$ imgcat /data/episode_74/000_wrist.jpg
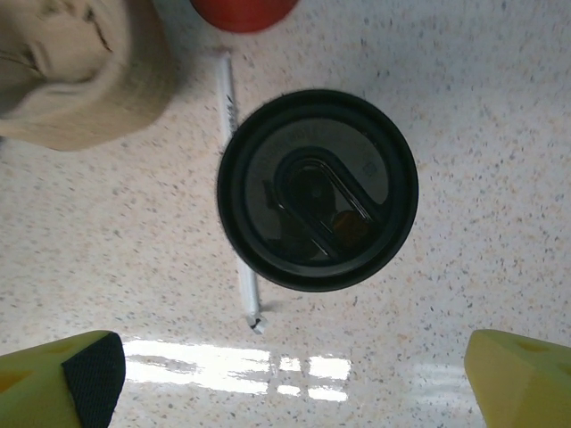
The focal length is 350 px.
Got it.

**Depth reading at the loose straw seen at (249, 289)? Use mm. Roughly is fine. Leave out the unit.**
265

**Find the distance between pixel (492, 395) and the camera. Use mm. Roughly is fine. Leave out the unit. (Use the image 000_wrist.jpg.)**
81

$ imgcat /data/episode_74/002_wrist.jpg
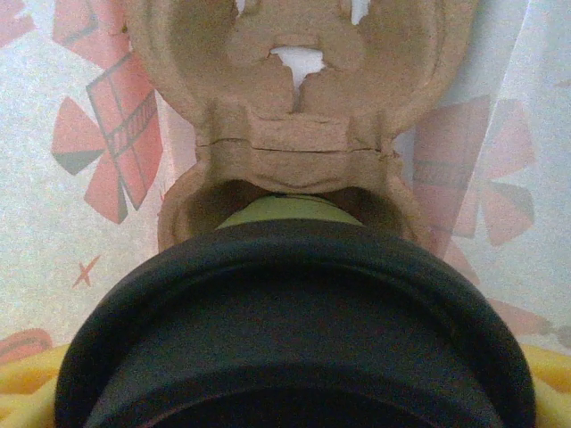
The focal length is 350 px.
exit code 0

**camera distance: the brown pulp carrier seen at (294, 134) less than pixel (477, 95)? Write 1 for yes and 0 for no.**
1

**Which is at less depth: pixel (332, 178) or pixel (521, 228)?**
pixel (332, 178)

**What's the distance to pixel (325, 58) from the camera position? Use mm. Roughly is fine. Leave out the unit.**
147

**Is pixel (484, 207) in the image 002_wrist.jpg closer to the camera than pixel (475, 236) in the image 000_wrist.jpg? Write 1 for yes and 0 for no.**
1

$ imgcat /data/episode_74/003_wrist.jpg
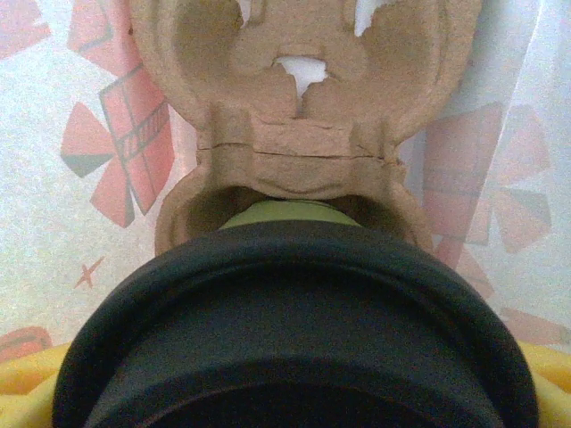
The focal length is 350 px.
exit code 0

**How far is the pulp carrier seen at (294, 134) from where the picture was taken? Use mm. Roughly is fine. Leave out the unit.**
122

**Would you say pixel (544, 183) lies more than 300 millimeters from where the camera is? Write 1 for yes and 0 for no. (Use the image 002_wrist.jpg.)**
0

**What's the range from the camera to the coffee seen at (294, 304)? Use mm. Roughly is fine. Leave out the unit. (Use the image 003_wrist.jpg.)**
57

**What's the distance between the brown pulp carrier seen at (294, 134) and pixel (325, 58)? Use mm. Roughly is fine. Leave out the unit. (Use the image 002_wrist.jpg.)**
49

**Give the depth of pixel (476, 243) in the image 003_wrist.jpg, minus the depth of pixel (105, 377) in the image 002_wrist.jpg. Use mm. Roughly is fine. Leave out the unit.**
112

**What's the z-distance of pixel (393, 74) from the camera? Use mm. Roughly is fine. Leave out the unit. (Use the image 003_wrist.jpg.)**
138

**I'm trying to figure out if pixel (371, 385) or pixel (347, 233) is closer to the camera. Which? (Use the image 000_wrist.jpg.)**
pixel (347, 233)

